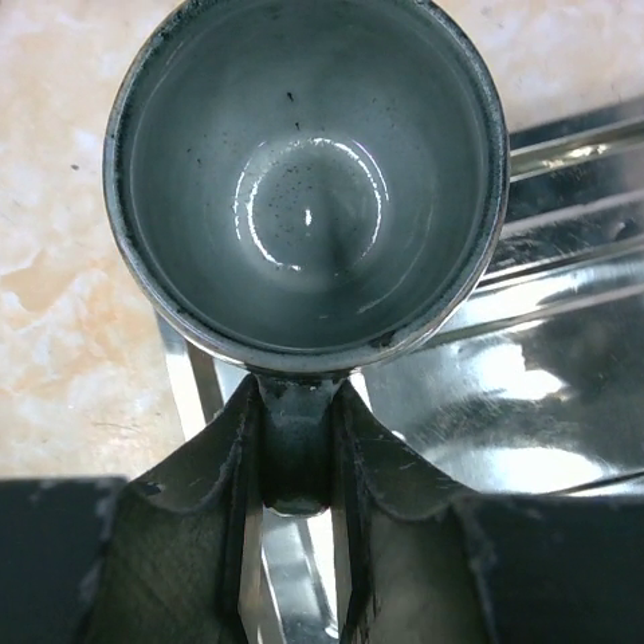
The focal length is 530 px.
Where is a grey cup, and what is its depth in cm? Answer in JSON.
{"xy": [306, 150], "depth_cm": 13.3}
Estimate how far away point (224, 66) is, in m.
0.12
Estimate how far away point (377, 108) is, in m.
0.12
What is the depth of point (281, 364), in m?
0.10
